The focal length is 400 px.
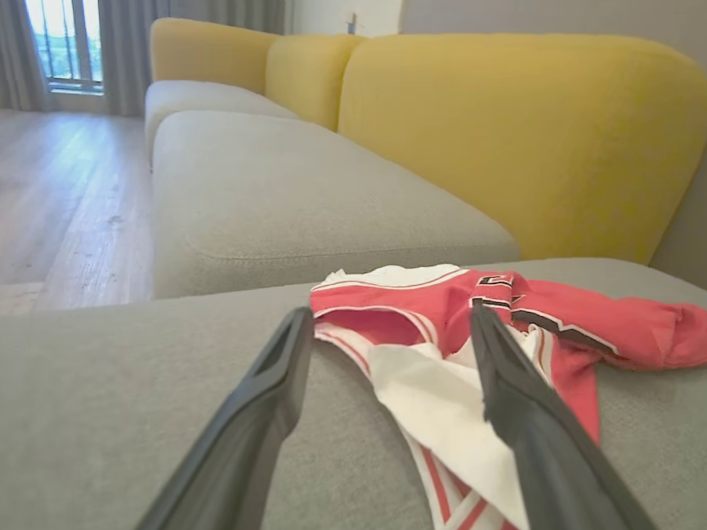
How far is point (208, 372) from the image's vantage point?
0.232 m

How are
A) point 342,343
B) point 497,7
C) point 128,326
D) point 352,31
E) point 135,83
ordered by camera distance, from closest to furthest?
1. point 342,343
2. point 128,326
3. point 497,7
4. point 352,31
5. point 135,83

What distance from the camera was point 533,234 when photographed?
706 mm

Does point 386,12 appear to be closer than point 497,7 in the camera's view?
No

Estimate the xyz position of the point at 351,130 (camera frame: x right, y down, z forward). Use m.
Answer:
(-0.005, -0.475, 1.442)

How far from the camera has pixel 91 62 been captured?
9.856 ft

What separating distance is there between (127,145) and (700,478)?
2.639 m

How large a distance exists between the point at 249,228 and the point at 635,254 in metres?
0.711

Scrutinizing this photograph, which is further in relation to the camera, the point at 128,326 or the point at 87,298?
the point at 87,298

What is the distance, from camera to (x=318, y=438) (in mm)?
193

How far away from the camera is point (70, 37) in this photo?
9.603ft

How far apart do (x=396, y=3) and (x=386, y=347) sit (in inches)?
74.12

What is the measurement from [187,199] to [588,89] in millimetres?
644

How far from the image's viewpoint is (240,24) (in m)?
3.122

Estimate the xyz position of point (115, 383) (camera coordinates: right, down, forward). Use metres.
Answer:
(-0.127, 0.064, 0.219)

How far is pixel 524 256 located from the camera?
72.2cm

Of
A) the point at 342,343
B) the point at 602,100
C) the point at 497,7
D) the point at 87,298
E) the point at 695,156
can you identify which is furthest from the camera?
the point at 497,7

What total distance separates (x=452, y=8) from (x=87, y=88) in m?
2.825

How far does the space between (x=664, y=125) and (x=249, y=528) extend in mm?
799

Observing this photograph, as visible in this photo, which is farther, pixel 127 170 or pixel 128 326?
pixel 127 170

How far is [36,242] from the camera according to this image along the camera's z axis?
45.92 inches

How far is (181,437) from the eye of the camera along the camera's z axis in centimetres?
18.8

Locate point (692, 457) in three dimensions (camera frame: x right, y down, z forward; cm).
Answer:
(19.3, 11.0, 20.0)
